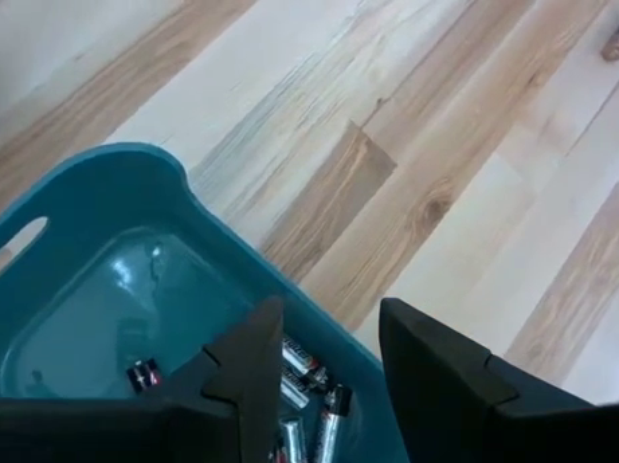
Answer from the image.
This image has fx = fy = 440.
Input: The gripper must shift which way to line up with the dark-and-copper cylindrical battery at pixel <618, 46>, left or right?
A) right B) left
Output: A
Input: Is the black-and-copper battery at pixel <144, 373> inside 30 cm of the manipulator's finger tips?
A) No B) Yes
Output: B
Input: Teleop check — nudging the hand 20 cm forward, would it still be short of the dark-and-copper cylindrical battery at pixel <618, 46>?
A) No B) Yes
Output: B
Input: For the tool to point directly at the dark-and-copper cylindrical battery at pixel <618, 46>, does it move up or down in the camera picture?
A) up B) down
Output: A
